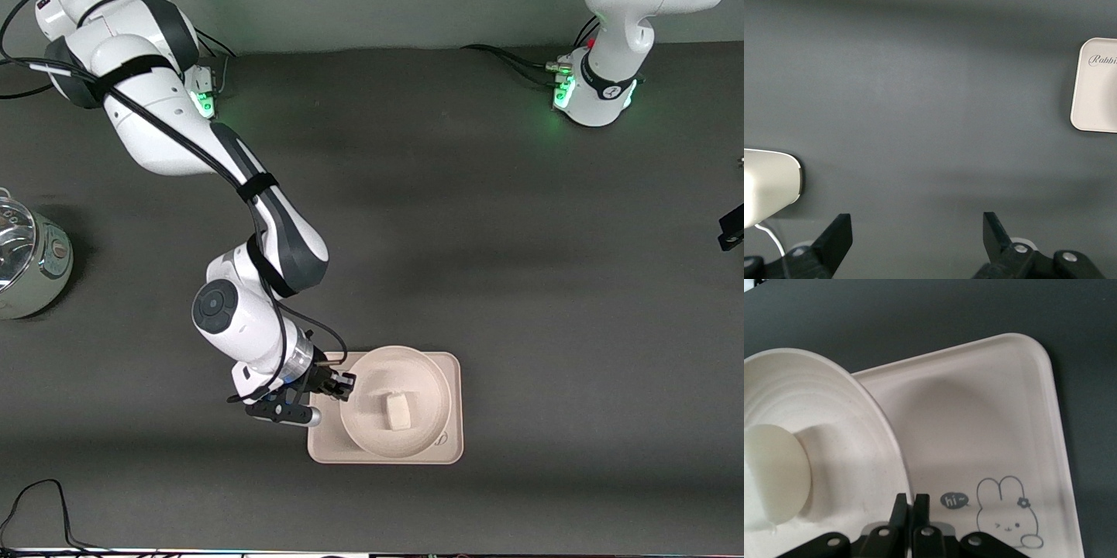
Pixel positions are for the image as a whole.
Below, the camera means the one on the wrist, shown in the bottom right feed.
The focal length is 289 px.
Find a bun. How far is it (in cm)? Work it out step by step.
Location: (761, 475)
Endpoints: (746, 427), (783, 523)
Size in pixels = sqrt((783 - 746)**2 + (523 - 427)**2) = 103 px
Real size ~ 6.4 cm
Depth = focal length * real size / size in pixels = 289 * 6.4 / 103 = 18.0 cm
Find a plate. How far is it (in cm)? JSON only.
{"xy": [834, 420], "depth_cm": 20.4}
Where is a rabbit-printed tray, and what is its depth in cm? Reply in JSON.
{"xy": [998, 427], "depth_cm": 25.4}
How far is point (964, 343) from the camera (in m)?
0.27
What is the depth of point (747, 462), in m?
0.17
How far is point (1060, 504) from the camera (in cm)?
23.0
